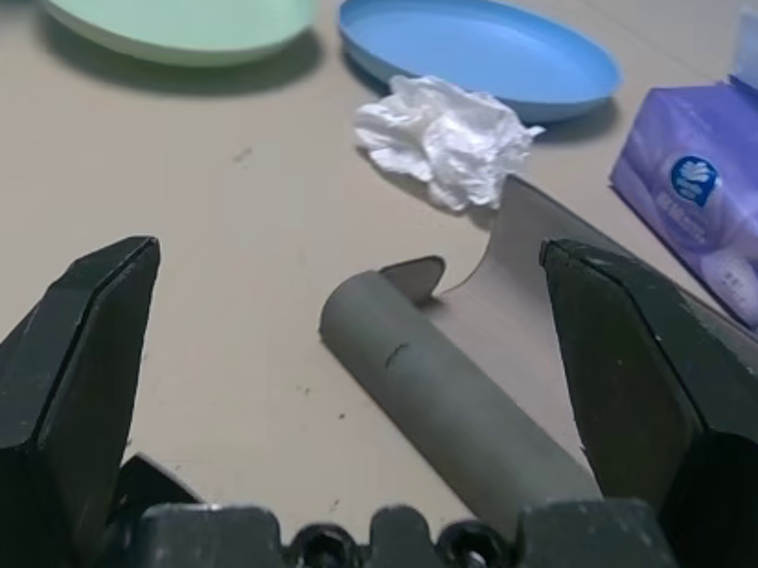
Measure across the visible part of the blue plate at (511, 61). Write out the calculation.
Physical size ~ 18.5 cm
Endpoints: (341, 15), (616, 90)
Apparent size = sqrt((616 - 341)**2 + (90 - 15)**2) = 285 px
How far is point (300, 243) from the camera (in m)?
0.304
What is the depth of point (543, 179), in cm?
38.6
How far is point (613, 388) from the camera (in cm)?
9.7
